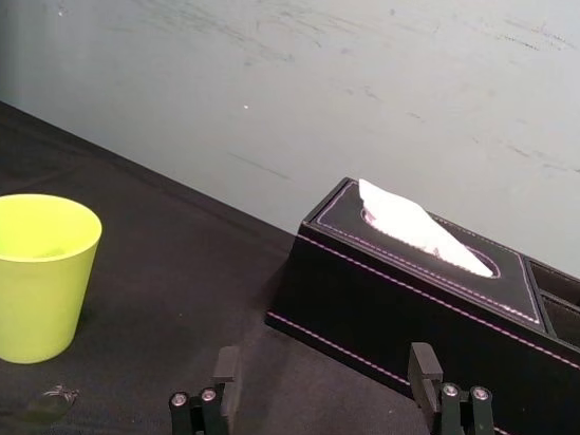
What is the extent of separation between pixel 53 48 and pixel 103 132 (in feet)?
0.584

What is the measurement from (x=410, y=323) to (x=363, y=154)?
0.417 meters

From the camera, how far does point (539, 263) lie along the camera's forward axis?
352mm

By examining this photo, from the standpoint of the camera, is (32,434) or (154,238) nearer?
(32,434)

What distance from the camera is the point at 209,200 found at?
0.469 meters

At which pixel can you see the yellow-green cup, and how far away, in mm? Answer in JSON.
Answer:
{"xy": [31, 277], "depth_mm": 200}

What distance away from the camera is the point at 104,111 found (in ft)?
2.651

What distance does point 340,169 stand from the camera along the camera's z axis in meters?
0.678

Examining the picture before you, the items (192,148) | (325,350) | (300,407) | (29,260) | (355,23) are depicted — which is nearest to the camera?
(29,260)

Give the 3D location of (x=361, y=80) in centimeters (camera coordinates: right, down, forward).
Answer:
(10.7, -20.4, 62.3)

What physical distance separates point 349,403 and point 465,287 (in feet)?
0.367

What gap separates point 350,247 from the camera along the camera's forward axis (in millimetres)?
276

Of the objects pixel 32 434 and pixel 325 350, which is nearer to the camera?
pixel 32 434

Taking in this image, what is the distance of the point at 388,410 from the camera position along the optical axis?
0.286 meters

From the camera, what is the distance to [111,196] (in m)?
0.418

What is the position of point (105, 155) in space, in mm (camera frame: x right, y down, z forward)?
(-214, -71, 485)

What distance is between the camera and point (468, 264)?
0.298m

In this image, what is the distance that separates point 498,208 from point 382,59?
0.279 m
